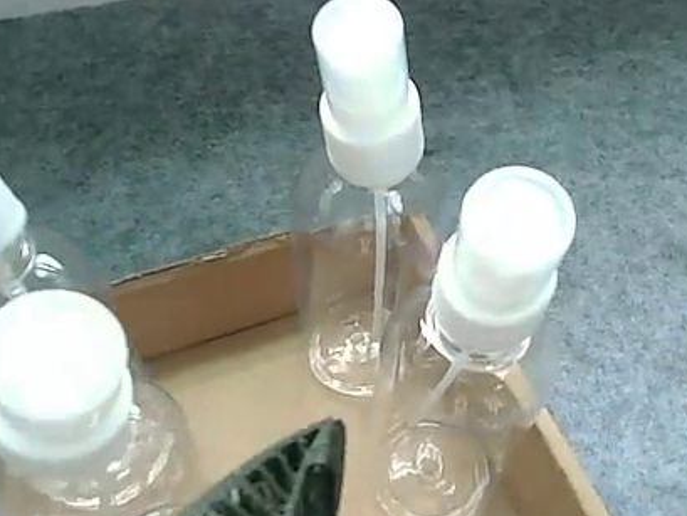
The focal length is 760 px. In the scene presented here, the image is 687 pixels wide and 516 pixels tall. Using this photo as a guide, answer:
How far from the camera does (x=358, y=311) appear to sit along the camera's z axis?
22.4cm

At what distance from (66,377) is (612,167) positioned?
0.28 metres

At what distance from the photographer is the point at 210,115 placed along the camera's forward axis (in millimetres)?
334

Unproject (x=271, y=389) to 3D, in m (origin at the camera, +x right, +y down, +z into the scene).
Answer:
(-0.025, 0.045, 0.259)

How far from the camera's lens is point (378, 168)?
173 millimetres

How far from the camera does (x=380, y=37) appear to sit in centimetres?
14.9

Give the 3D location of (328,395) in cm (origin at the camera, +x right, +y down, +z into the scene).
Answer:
(-0.5, 4.7, 25.8)

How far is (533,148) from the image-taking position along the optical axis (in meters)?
0.33

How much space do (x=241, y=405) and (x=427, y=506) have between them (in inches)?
2.80

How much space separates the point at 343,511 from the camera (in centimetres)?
23.4

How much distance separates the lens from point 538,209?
0.12 m

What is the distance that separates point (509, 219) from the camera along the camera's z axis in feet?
0.38

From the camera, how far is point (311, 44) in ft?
1.20

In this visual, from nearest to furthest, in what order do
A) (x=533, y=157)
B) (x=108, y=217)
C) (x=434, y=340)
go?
1. (x=434, y=340)
2. (x=108, y=217)
3. (x=533, y=157)

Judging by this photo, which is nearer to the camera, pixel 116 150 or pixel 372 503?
pixel 372 503

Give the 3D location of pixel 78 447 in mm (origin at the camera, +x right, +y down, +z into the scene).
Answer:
(-41, 29, 119)

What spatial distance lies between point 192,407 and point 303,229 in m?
0.09

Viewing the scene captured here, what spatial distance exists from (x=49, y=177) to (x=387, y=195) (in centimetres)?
18.0

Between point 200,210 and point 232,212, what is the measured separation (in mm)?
12

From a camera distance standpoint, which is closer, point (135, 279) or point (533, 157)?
point (135, 279)

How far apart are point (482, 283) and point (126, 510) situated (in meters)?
0.08

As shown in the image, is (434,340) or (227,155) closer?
(434,340)

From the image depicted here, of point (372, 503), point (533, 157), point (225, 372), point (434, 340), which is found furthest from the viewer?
point (533, 157)
